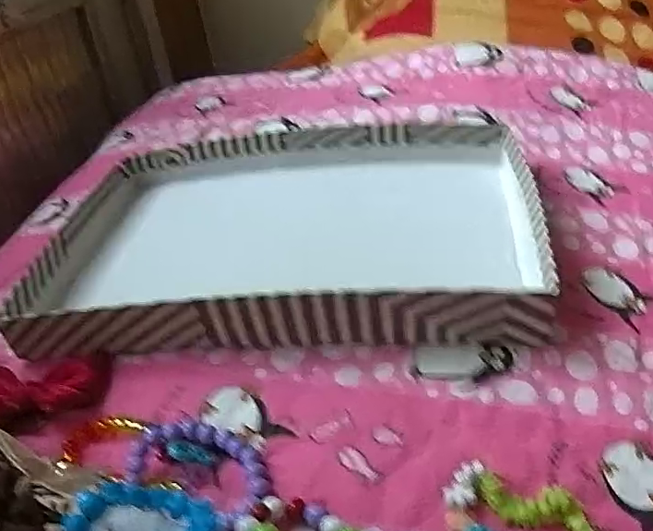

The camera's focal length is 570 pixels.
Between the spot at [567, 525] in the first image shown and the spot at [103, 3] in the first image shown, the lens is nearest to the spot at [567, 525] in the first image shown.
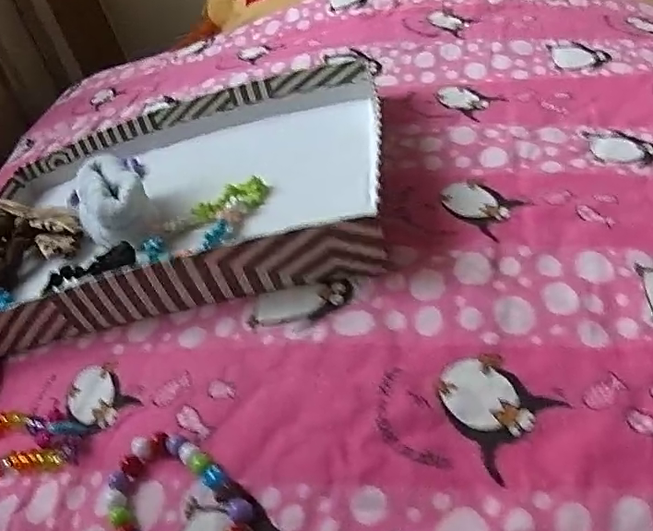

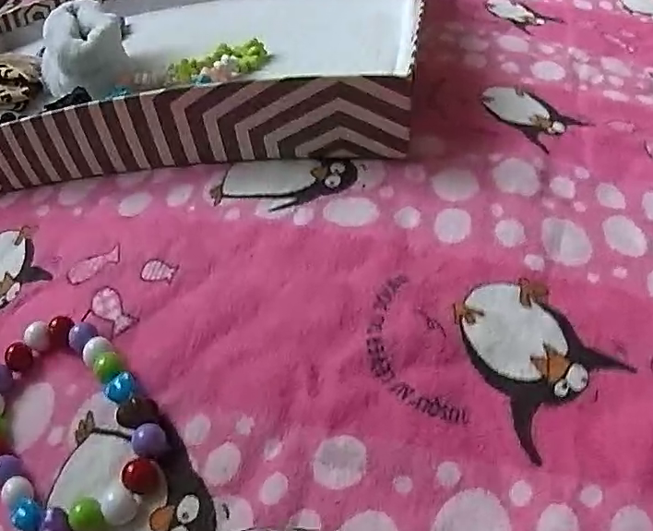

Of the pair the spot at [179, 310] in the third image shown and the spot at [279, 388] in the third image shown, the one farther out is the spot at [179, 310] in the third image shown.
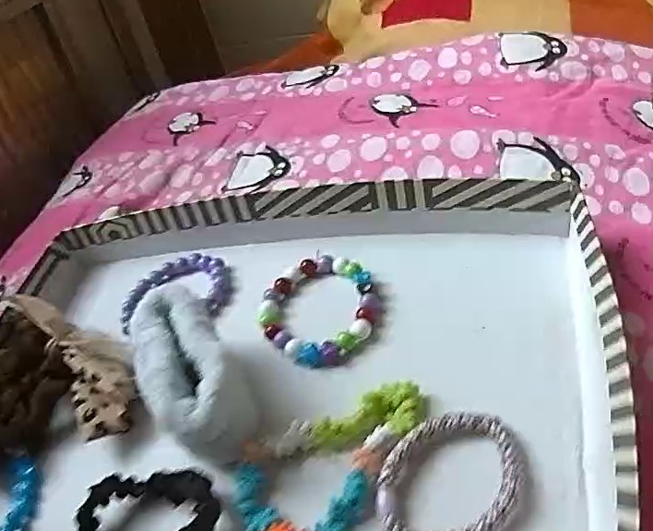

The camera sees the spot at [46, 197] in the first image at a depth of 71.3 centimeters.
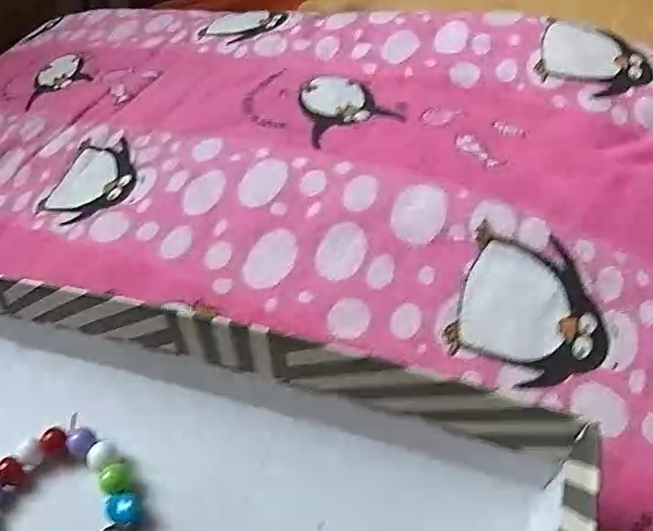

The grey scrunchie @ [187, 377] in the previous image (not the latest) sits 22.4 centimeters from the camera.
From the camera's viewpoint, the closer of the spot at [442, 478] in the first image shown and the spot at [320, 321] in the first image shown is the spot at [442, 478] in the first image shown.
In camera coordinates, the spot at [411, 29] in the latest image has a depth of 27.1 centimeters.
